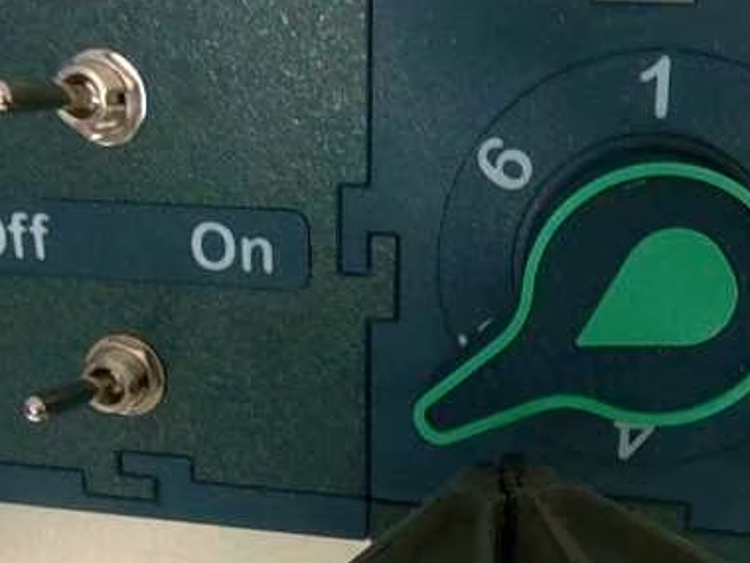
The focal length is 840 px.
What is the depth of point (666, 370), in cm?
13.2
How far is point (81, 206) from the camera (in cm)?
15.8
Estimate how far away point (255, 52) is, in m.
0.146
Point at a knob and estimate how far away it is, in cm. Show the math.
Position in the image: (687, 289)
Opposite edges: (523, 265), (729, 408)
Apparent size = sqrt((729 - 523)^2 + (408 - 265)^2) = 251 px
True size ≈ 3.9 cm
Distance = focal length * true size / apparent size = 840 * 3.9 / 251 = 13.1 cm
